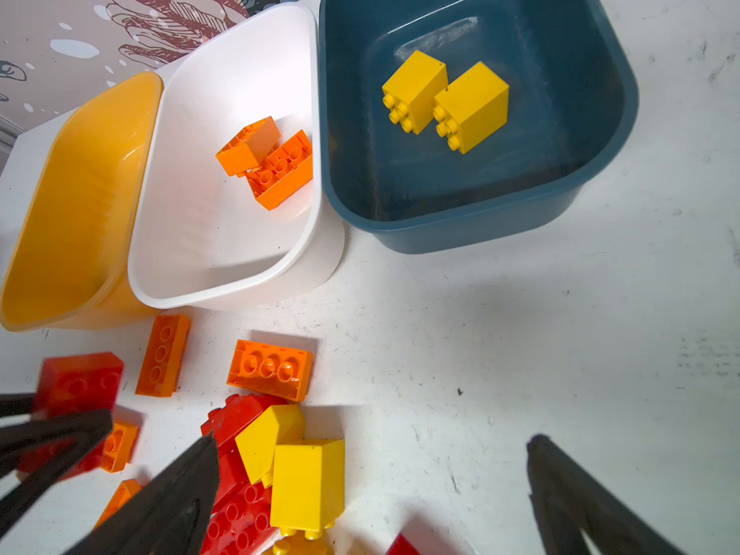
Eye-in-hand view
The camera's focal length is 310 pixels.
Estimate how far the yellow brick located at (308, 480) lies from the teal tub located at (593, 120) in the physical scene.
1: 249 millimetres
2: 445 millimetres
1
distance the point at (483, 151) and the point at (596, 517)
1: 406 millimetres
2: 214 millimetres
2
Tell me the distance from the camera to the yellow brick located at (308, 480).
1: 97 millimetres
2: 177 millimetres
2
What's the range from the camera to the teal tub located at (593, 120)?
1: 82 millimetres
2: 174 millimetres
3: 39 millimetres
2
